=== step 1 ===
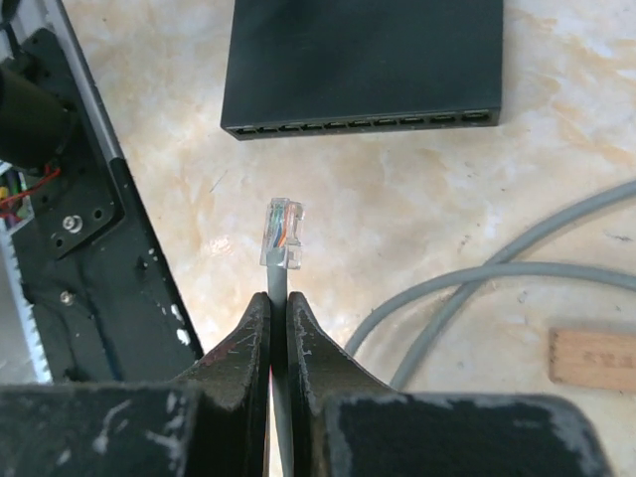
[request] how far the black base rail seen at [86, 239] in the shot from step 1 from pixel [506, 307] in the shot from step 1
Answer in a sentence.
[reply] The estimated distance from pixel [506, 307] in the shot from step 1 to the black base rail seen at [86, 239] in the shot from step 1 is 11 in.
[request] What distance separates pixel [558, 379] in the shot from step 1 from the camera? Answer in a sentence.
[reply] The distance between the camera and pixel [558, 379] in the shot from step 1 comes out to 8 in.
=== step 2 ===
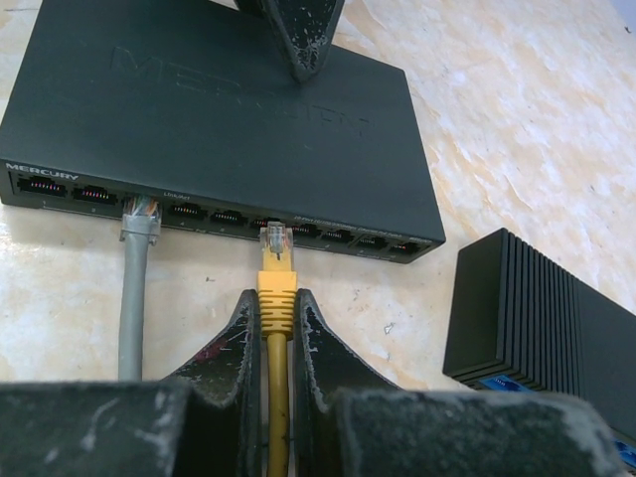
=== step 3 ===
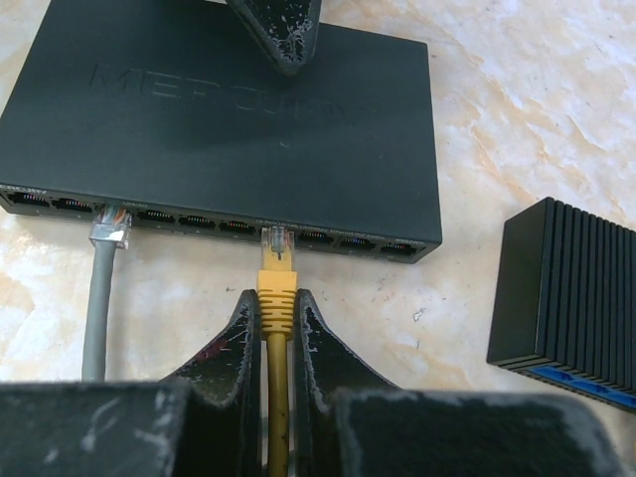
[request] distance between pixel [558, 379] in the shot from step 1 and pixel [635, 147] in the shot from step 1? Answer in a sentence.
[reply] In the real scene, pixel [558, 379] in the shot from step 1 and pixel [635, 147] in the shot from step 1 are separated by 5 in, point to point.
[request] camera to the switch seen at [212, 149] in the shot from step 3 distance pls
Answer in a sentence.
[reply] Looking through the camera, the switch seen at [212, 149] in the shot from step 3 is about 6 in away.
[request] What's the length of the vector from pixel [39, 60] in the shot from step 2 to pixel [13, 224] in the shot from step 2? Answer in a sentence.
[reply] The direct distance between pixel [39, 60] in the shot from step 2 and pixel [13, 224] in the shot from step 2 works out to 2 in.
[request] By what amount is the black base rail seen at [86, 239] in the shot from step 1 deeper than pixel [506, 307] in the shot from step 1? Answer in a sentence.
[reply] Relative to pixel [506, 307] in the shot from step 1, the black base rail seen at [86, 239] in the shot from step 1 is further back by 3 in.
